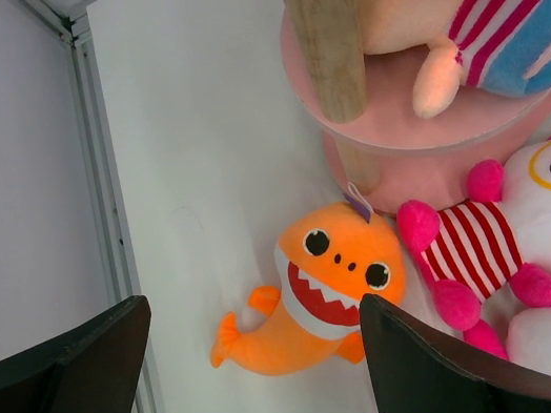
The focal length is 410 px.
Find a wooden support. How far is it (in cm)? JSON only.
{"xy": [325, 25], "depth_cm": 17.1}
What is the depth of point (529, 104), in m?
0.222
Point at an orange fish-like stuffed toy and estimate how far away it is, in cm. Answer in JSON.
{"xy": [340, 254], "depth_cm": 34.0}
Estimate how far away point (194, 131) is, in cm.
51.7
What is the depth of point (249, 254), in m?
0.470
